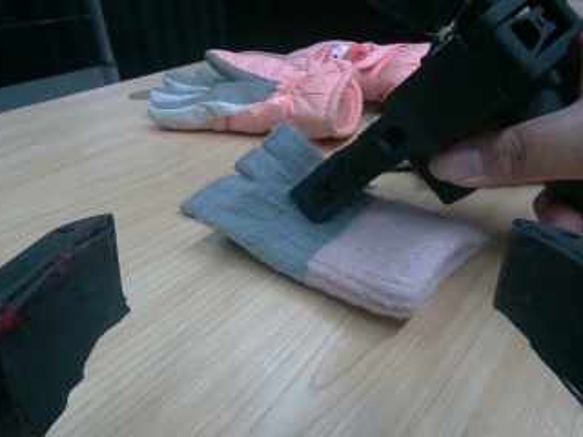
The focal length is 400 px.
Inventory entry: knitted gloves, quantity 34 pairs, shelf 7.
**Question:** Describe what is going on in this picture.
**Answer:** A hand is holding a black gripper-like device whose tip rests on a grey and pink knitted glove on a light wooden table. Behind it lie padded pink and grey gloves. Two dark gripper fingers show at the left and right edges of the view.

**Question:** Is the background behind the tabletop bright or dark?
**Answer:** The background behind the tabletop is dark.

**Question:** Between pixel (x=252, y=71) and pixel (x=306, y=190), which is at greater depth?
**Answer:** Pixel (x=252, y=71) is deeper.

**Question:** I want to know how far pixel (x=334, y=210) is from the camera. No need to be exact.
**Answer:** 8 inches, roughly.

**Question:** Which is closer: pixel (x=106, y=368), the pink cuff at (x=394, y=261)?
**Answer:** Closer: pixel (x=106, y=368)

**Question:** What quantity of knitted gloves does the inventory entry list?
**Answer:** The entry lists 34 pairs of knitted gloves.

